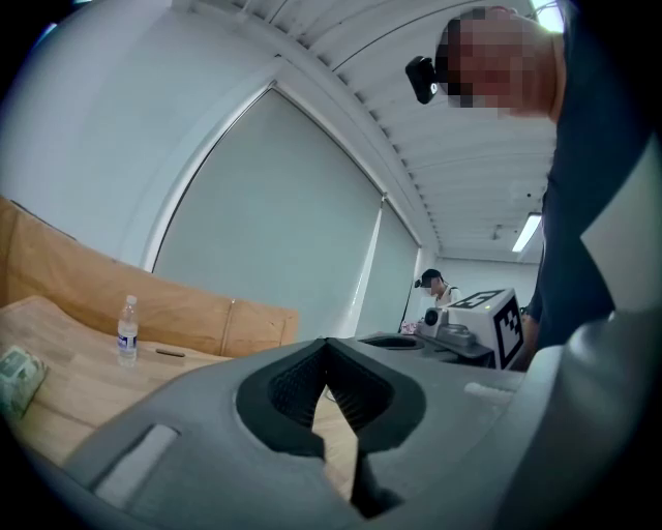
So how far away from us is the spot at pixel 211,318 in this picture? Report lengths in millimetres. 591 mm
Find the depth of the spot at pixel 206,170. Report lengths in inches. 26.8 in
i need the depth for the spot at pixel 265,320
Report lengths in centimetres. 78.3 cm
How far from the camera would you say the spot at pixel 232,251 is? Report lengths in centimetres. 83.8 cm
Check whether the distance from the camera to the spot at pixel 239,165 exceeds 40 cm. yes
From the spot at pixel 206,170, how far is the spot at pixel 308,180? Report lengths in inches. 29.4 in
